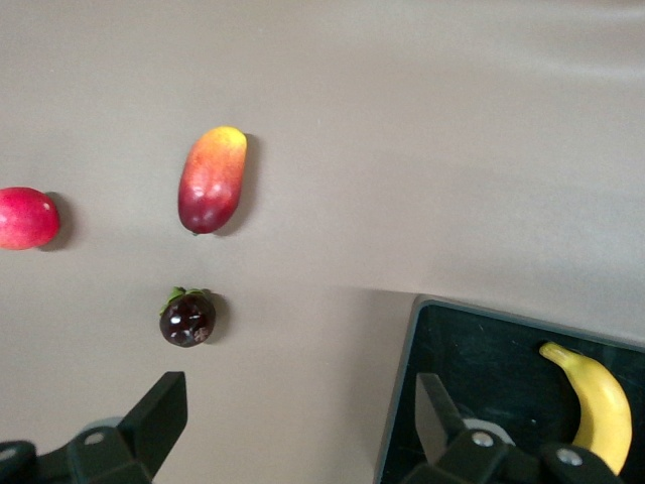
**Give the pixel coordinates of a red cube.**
can't see any red cube

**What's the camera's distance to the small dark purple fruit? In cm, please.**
42.0

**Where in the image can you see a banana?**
(601,409)

